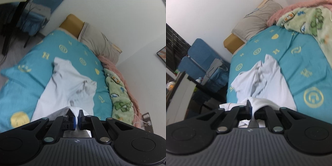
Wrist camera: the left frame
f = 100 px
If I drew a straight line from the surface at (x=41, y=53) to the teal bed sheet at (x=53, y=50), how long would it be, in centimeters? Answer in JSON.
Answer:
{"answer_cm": 9.9}
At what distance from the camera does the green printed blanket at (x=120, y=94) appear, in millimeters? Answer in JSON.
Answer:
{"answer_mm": 861}
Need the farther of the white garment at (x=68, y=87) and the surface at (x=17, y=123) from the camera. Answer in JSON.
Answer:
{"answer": "white garment at (x=68, y=87)"}
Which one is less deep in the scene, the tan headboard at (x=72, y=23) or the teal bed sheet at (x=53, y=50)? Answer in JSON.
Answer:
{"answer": "teal bed sheet"}
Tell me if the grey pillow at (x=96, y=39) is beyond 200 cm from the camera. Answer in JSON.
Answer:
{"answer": false}
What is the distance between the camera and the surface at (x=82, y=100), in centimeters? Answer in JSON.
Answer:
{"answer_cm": 48.2}
